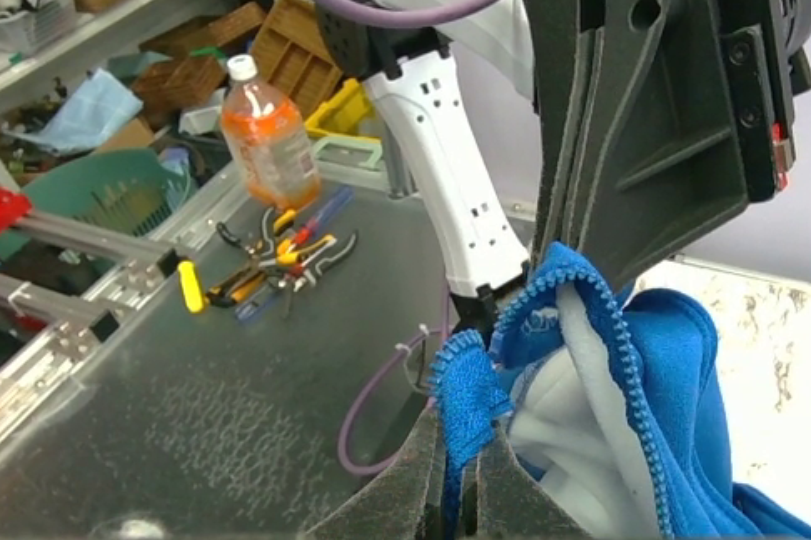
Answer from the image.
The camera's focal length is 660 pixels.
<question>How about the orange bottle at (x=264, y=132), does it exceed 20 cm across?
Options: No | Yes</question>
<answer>No</answer>
